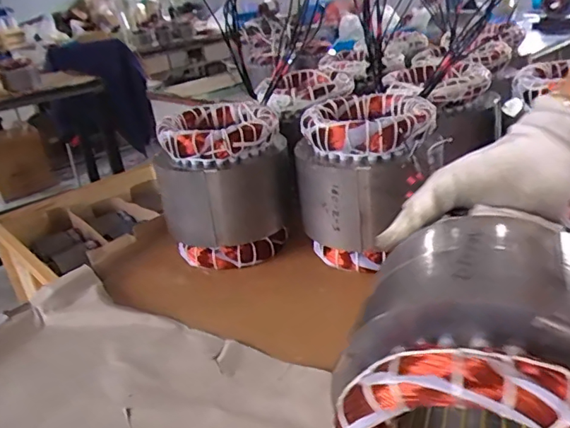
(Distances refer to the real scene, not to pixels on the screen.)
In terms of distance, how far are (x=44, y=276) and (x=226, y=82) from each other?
1.440 m

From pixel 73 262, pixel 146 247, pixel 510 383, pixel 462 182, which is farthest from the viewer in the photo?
pixel 73 262

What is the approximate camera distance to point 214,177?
0.524 meters

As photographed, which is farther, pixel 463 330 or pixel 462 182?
pixel 462 182

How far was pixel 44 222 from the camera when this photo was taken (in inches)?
70.58

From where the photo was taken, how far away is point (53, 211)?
5.991 ft

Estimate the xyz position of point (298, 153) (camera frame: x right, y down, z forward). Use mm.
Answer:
(15, -66, 554)

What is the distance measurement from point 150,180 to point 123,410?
1.788 metres

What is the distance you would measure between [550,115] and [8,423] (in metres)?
0.456

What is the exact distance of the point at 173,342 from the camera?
0.467 m

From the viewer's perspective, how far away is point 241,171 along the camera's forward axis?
53.9cm

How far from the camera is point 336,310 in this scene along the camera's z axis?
1.751 feet

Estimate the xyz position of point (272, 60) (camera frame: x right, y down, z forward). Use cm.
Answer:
(-4.0, -48.1, 159.7)

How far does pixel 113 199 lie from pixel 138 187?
0.396ft

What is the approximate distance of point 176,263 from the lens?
601 mm

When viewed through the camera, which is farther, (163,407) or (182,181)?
(182,181)

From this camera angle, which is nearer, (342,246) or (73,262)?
(342,246)

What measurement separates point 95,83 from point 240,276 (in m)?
2.161

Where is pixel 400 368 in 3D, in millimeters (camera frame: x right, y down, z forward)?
(50, 67, 220)

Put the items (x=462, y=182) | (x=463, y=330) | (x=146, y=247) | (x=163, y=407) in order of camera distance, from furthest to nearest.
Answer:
(x=146, y=247), (x=163, y=407), (x=462, y=182), (x=463, y=330)

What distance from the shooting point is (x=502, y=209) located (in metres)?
0.317

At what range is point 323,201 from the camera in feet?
1.680

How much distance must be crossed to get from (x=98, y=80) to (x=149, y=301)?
2.213 meters
